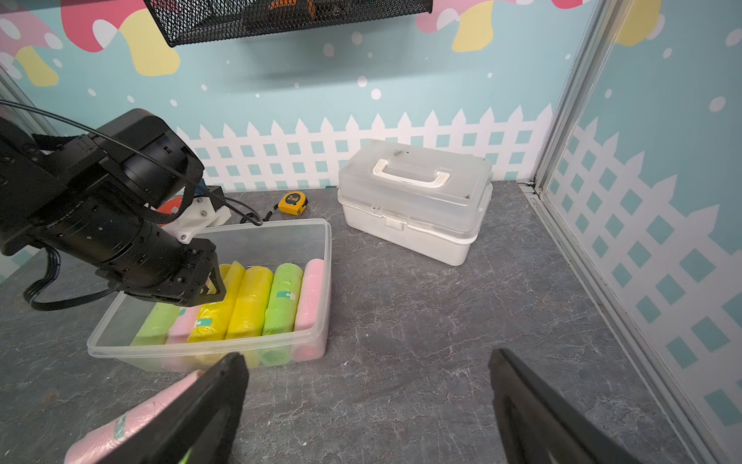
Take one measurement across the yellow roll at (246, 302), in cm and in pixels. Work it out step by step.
Real size ≈ 4.8 cm
Edges: (236, 300), (265, 308)
Size in pixels = √((265 - 236)² + (308 - 300)²) = 30 px
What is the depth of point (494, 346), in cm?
37.2
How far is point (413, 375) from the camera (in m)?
0.353
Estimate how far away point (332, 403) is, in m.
0.337
